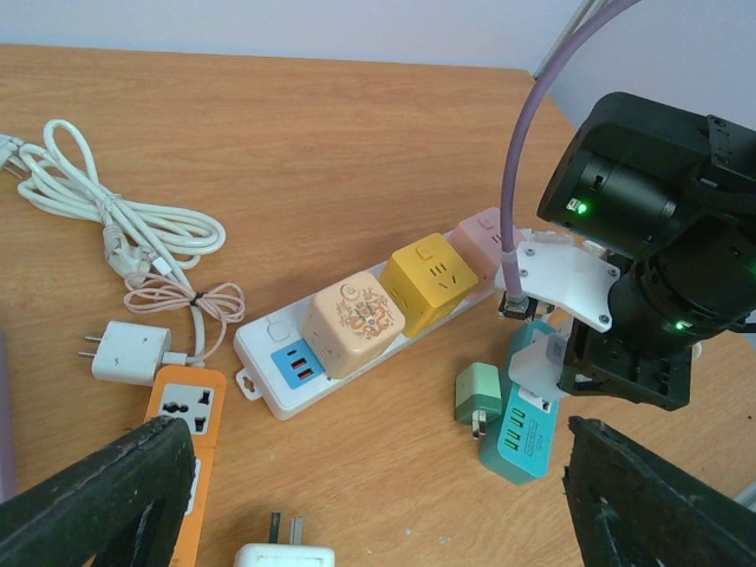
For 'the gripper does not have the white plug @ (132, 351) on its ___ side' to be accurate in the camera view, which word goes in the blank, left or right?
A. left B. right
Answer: B
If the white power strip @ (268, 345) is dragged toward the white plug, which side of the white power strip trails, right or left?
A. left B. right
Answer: B
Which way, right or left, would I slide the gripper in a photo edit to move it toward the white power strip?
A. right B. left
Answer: B
